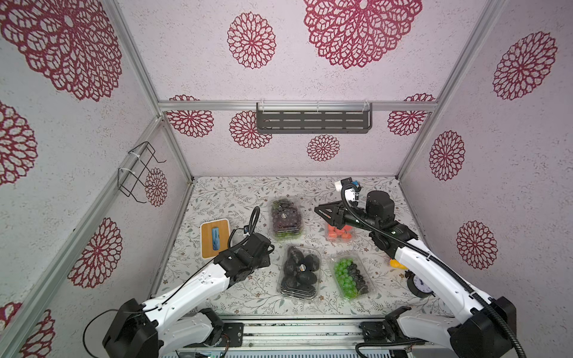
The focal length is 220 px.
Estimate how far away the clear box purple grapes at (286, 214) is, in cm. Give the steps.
Physical size ≈ 12.8 cm
Edge pixels: (272, 214), (300, 214)
Apparent size = 300 - 272 = 28 px
Depth = focal length × physical size / apparent size = 220 × 12.8 / 28 = 100.6 cm
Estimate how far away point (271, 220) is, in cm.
100.8
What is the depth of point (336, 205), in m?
0.650
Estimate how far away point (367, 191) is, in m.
1.181
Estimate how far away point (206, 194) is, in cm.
116.8
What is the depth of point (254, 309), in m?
0.811
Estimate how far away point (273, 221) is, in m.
0.991
